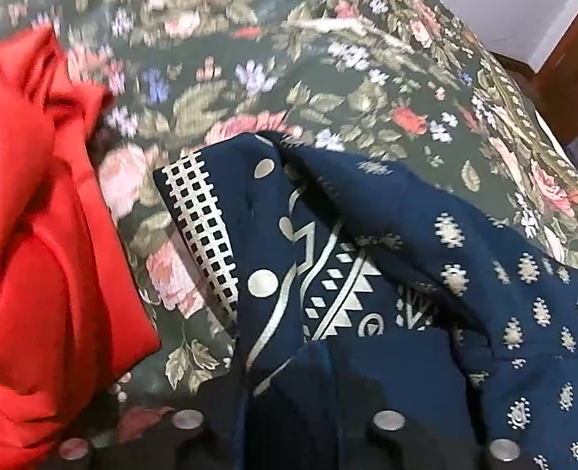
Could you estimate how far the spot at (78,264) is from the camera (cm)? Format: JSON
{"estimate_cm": 10.2}

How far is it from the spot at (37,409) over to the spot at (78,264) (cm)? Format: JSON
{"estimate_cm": 4.6}

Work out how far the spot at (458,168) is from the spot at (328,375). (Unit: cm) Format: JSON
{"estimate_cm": 14.2}

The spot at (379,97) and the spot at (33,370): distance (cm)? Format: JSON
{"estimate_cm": 19.8}

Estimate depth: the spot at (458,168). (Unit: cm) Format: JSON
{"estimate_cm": 18.9}

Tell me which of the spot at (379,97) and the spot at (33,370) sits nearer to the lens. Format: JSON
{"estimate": "spot at (33,370)"}

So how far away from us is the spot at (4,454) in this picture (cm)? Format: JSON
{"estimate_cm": 8.1}

